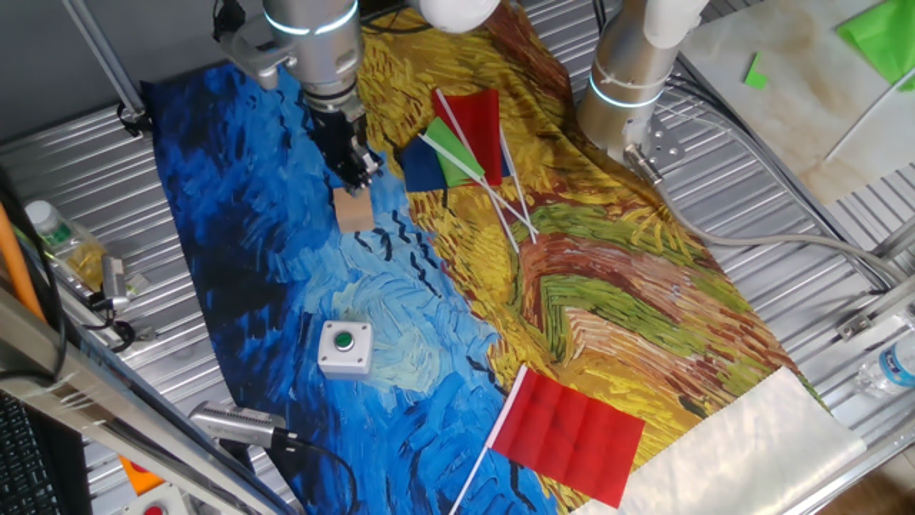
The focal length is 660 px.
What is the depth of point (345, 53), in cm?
73.5
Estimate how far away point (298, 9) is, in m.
0.67
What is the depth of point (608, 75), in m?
1.05
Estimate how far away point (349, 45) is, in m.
0.73
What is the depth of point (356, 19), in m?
0.74
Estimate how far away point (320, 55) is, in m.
0.72
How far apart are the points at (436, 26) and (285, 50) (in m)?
0.19
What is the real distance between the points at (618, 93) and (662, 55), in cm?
9.9
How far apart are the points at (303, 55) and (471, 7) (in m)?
0.20
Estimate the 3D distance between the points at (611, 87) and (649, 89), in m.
0.06
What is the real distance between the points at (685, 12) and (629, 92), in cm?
16.5
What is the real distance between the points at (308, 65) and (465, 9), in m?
0.20
